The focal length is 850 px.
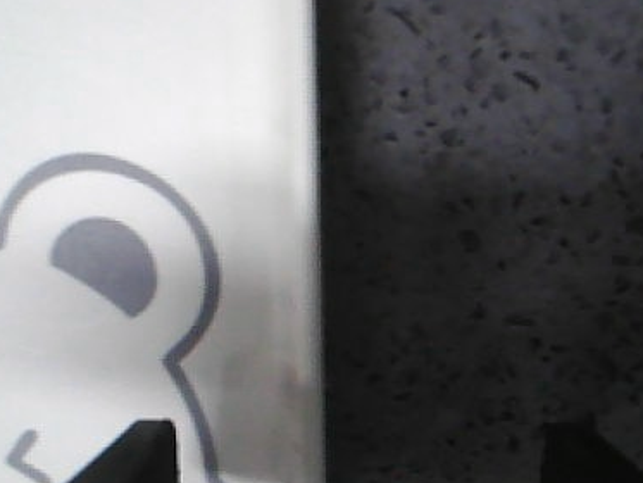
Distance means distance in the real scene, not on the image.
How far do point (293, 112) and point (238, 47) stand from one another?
12 mm

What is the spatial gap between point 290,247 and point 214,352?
0.85 inches

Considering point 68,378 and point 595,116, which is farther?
point 68,378

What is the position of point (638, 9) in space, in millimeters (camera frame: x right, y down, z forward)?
(42, -31, 113)

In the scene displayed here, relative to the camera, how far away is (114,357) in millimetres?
136

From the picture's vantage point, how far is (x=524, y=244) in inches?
4.84

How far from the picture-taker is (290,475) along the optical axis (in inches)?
5.27

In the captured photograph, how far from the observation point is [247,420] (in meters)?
0.134

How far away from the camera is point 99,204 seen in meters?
0.131

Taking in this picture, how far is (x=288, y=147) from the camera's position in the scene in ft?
0.399

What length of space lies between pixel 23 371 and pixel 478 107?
83 mm

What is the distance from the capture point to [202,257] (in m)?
0.129

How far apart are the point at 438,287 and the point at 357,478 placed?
35 millimetres

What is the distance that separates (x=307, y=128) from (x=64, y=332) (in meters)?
0.052

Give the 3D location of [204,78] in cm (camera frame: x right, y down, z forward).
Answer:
(-1.7, -2.3, 12.3)

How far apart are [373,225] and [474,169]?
0.017 m

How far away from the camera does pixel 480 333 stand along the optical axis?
127 millimetres

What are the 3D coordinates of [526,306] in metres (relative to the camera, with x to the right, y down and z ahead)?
(0.030, 0.010, 0.125)

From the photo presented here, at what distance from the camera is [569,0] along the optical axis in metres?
0.115
